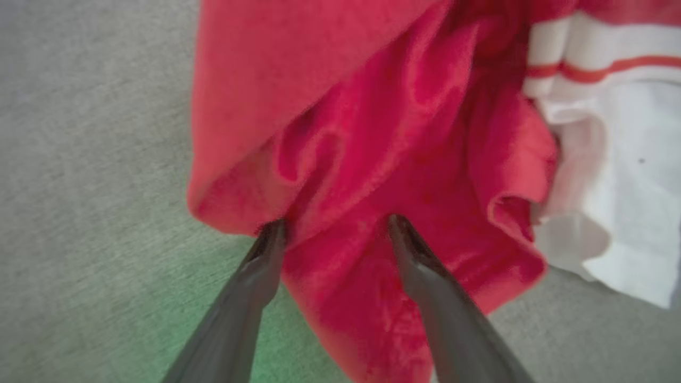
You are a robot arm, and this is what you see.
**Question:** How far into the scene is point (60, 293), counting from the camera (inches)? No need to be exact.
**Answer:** I'd say 4 in.

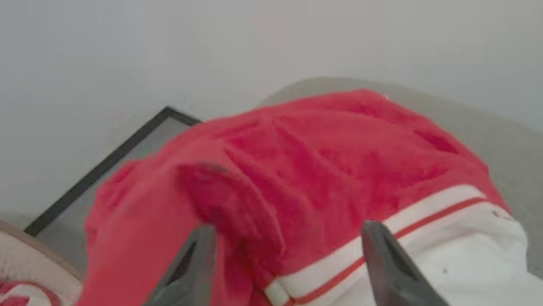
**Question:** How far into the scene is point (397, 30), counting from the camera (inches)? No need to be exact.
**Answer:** I'd say 16 in.

